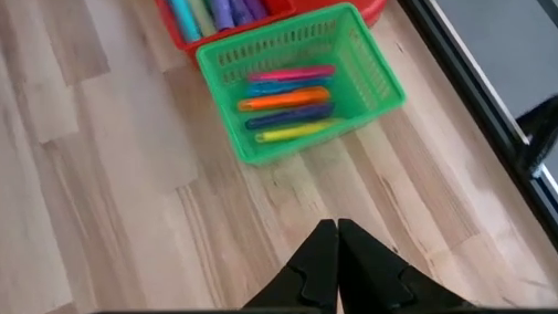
In camera coordinates, the point at (520, 72) has a depth of 1.40 metres.
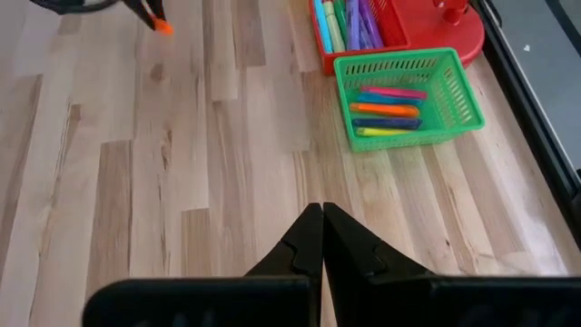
In camera coordinates, the point at (192, 206) has a depth of 0.34 metres.
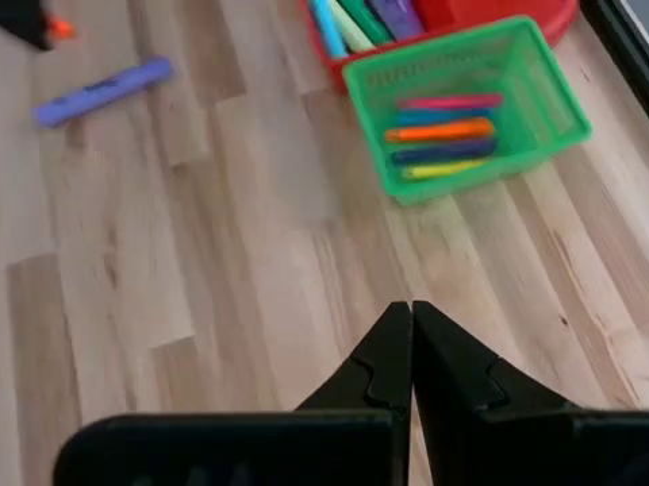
In camera coordinates, the point at (104, 301) has a depth of 0.35 metres.
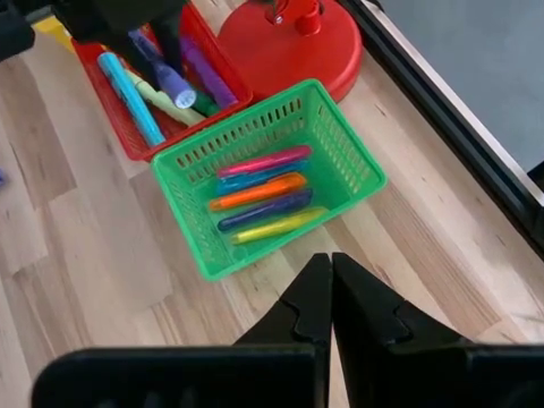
In camera coordinates, the point at (85, 159) has a depth of 0.37 metres.
